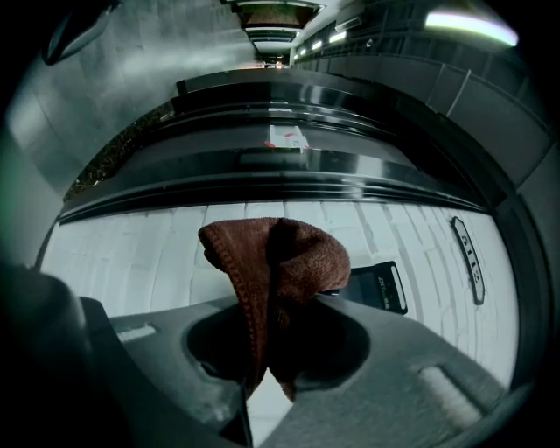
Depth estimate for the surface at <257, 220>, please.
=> 4 inches
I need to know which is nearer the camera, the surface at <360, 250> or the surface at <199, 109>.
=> the surface at <360, 250>
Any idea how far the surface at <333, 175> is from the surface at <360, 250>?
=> 5 inches
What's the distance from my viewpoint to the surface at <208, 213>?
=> 8 inches
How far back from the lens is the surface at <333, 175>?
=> 8 inches
